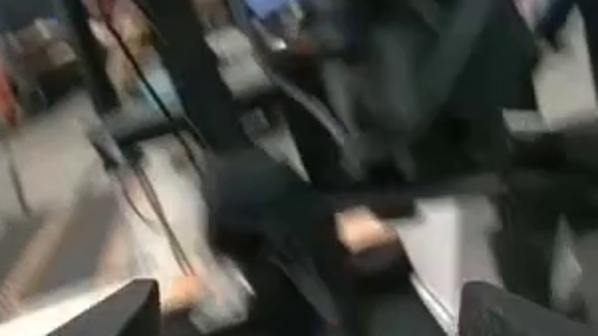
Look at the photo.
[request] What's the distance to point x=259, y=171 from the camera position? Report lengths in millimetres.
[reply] 264mm.
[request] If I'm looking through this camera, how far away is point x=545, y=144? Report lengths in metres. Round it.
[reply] 0.29m.
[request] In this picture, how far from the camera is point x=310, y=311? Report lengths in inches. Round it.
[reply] 24in.
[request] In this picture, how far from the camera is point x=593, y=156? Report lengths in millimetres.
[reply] 283mm.
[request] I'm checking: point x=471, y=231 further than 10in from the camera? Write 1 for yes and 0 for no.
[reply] 1
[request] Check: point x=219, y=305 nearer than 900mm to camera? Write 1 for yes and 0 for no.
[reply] 1
